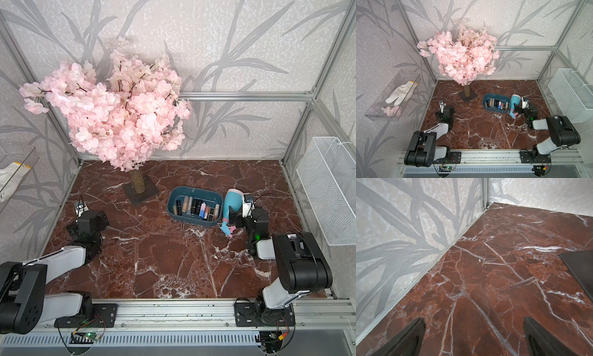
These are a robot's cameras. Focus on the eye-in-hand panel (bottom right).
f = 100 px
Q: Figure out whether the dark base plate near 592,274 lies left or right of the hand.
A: right
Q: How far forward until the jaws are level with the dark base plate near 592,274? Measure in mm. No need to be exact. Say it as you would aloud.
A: one hundred three millimetres
